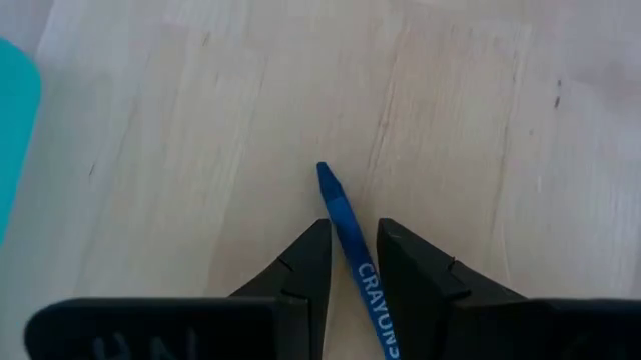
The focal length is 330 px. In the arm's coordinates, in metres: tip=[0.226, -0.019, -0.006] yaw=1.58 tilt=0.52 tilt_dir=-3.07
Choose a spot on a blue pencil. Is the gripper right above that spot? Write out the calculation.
Blue pencil: pixel (337, 204)
Spot straight below the gripper: (353, 239)
Gap right in the picture ≈ -0.006 m
Gap up in the picture ≈ 0.011 m
Picture right, in the arm's axes = (cos(yaw), sin(yaw)) = (cos(1.58), sin(1.58)) = (-0.009, 1.000)
Picture up, in the arm's axes = (-sin(yaw), cos(yaw)) = (-1.000, -0.009)
Move = gap right · picture right + gap up · picture up = -0.006 · (-0.009, 1.000) + 0.011 · (-1.000, -0.009) = (-0.011, -0.006) m
New position = tip + move = (0.226, -0.019) + (-0.011, -0.006) = (0.215, -0.025) m
Length of the move = √((-0.011)² + (-0.006)²) = 0.013 m
Lined up (within 0.02 m)? 0.013 < 0.02, so yes
